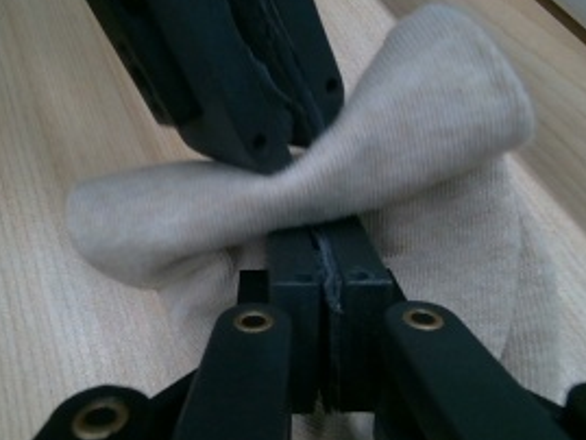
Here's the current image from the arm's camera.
> Depth-wise, the surface at <14, 253> or the surface at <493, 240>: which comes first?
That would be the surface at <493, 240>.
> What's the distance to the surface at <334, 192> from the camera position?
I'd estimate 7.3 cm.
> Estimate the camera's range to the surface at <312, 88>.
About 8.1 cm.
> Report the depth value at the surface at <16, 136>.
14.0 cm from the camera.
> Compute the depth of the surface at <157, 390> in camera coordinates.
10.8 cm, roughly.
> How far is the surface at <77, 356> from where the picture was taken?
I'd estimate 11.2 cm.
